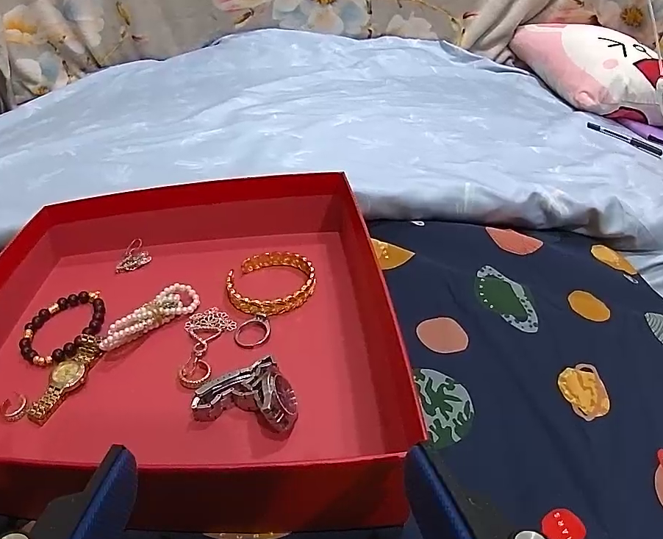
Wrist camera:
[INFO] less depth (the point at [189, 494] vs the point at [323, 442]): point at [189, 494]
[INFO] silver-toned metal watch (x, y): [250, 395]
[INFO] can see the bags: Nope.
[INFO] dark blue planet-print bedspread (x, y): [562, 432]
[INFO] the point at [10, 454] camera distance (millimeters): 171
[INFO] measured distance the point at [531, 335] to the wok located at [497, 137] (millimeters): Wok not visible.
